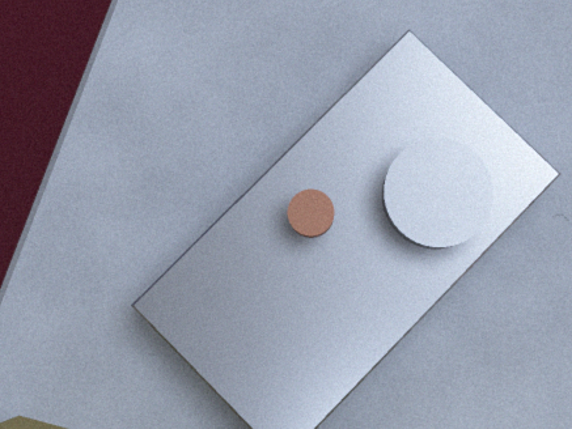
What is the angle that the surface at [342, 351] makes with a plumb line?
90 deg.
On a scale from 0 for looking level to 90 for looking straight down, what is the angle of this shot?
85 deg.
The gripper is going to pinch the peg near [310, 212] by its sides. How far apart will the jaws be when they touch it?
1 cm.
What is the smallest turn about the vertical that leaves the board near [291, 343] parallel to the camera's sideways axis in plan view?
45 deg.
